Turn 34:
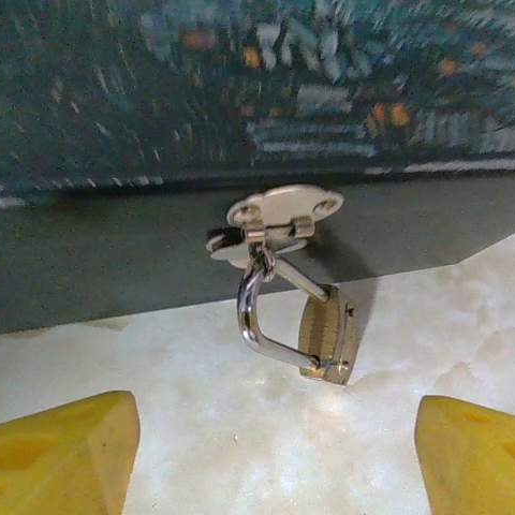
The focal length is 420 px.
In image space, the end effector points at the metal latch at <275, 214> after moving up.
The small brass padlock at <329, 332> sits 0.044 m from the gripper's fingertips.
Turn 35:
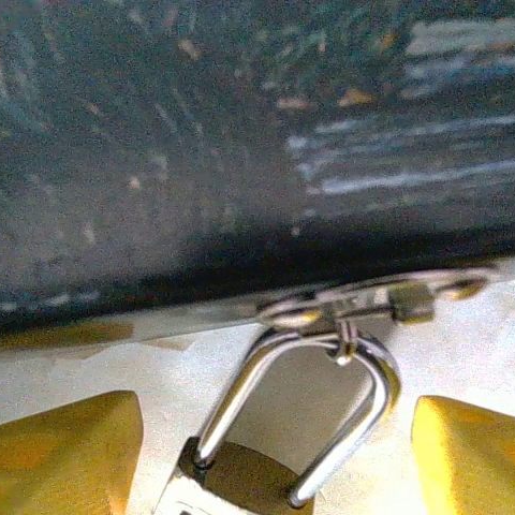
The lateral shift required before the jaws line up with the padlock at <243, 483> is 0.008 m to the left.
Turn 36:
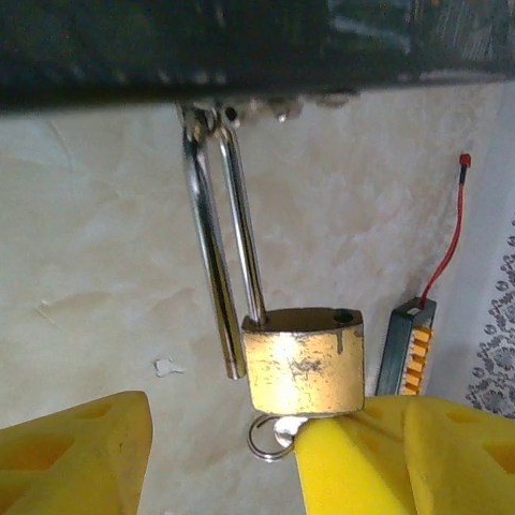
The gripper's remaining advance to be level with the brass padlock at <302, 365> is 0.011 m.
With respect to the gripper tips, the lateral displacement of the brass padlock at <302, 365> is 0.006 m to the right.
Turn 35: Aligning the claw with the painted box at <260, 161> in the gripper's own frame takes 0.002 m to the left and 0.064 m up.
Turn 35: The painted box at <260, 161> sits 0.034 m from the camera.
